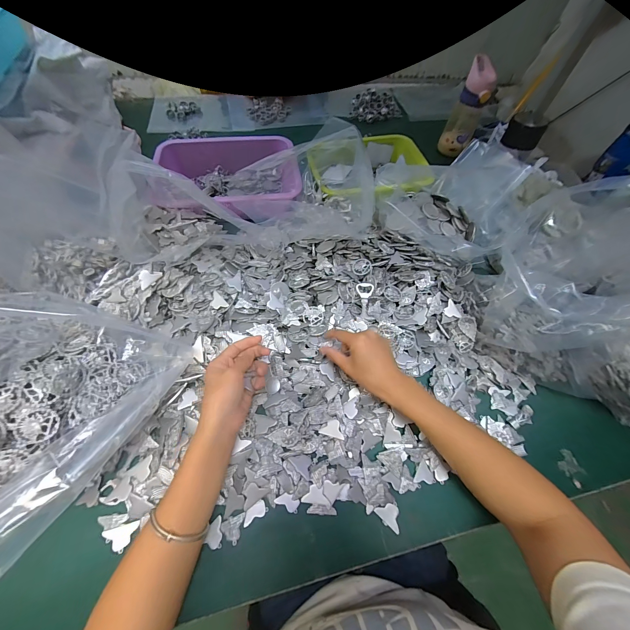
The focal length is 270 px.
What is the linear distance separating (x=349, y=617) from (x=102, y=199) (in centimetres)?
57.5

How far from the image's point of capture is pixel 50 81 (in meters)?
0.55

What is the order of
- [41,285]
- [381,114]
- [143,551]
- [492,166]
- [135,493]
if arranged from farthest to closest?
[381,114] → [492,166] → [41,285] → [135,493] → [143,551]

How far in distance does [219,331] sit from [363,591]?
0.40 metres

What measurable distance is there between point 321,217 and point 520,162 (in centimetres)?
42.6

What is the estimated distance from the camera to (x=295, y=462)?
35.7 cm

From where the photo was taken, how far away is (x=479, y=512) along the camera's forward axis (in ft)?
1.11

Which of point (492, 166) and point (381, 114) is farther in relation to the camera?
point (381, 114)

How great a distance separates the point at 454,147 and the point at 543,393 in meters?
0.66

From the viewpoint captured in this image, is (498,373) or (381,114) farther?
(381,114)

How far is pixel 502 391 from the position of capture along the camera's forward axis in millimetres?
422

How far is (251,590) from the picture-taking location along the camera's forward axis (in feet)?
0.99

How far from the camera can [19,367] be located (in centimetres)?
29.8

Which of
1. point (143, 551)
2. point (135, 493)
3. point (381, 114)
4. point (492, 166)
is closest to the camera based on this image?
point (143, 551)

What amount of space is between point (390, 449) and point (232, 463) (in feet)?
0.70

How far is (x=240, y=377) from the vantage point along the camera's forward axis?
12.58 inches

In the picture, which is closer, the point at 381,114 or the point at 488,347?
the point at 488,347

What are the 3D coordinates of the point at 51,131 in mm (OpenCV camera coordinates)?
(-545, -379, 555)

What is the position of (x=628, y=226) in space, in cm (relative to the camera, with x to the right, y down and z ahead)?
(46.1, -12.9, 39.5)

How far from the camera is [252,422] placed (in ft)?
1.25

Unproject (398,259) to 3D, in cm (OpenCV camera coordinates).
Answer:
(15.0, -10.0, 48.0)

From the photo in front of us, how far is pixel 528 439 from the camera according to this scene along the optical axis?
389mm

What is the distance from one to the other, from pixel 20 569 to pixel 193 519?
22.6cm
